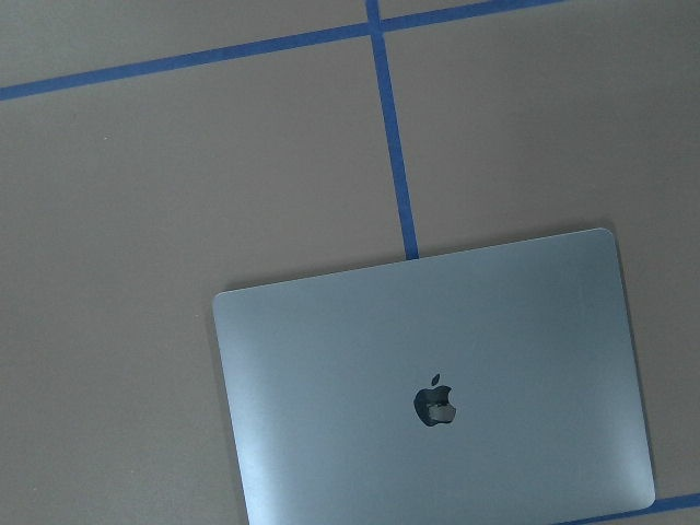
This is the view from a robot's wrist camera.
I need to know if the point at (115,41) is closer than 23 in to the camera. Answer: yes
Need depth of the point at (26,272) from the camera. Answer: 15.9 in
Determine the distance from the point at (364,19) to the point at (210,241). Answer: 8.3 in
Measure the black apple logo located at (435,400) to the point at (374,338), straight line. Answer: 2.6 in
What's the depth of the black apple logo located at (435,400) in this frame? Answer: 15.3 in
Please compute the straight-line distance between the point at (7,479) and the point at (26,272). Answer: 6.6 in
